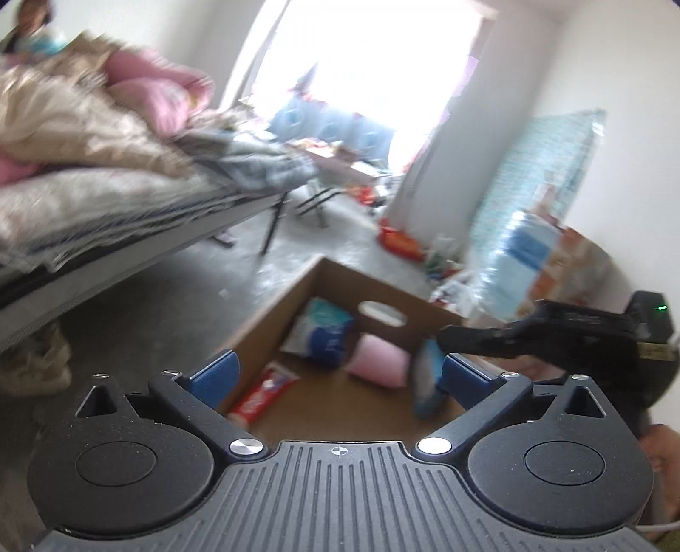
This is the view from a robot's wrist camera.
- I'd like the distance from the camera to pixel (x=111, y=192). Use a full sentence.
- The photo places pixel (x=111, y=192) at a depth of 39.4 cm.
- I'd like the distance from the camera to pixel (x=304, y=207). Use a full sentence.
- The photo places pixel (x=304, y=207) at a depth of 242.6 cm.
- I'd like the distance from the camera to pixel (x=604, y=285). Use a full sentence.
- The photo places pixel (x=604, y=285) at a depth of 73.8 cm.
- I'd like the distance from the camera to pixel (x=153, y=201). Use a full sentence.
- The photo places pixel (x=153, y=201) at a depth of 49.7 cm.
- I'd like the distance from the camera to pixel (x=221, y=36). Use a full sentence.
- The photo places pixel (x=221, y=36) at a depth of 220.7 cm.
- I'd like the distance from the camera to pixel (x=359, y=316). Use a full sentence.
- The photo places pixel (x=359, y=316) at a depth of 54.1 cm.
